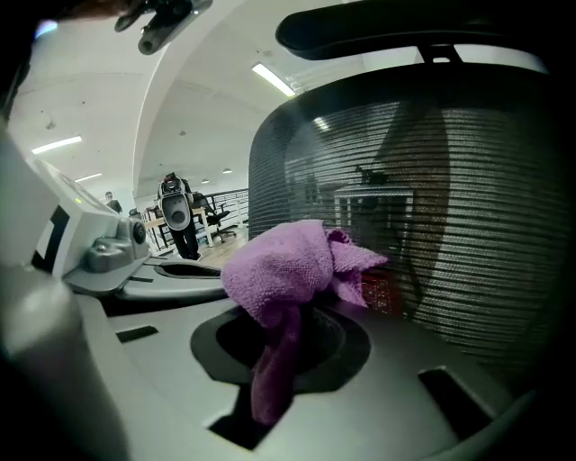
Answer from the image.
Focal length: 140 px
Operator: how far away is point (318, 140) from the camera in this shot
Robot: 11.5 centimetres
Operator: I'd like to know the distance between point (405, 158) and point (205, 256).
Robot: 258.1 centimetres
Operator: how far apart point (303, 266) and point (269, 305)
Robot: 3.1 centimetres
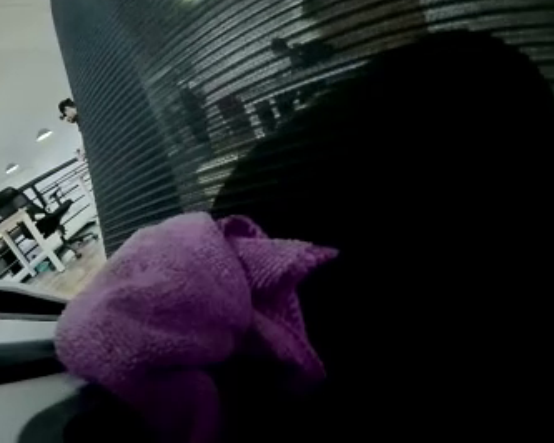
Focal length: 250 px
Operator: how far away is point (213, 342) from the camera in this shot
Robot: 7.1 centimetres
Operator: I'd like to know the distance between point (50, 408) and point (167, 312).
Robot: 4.8 centimetres
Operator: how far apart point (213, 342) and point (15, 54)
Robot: 504.3 centimetres
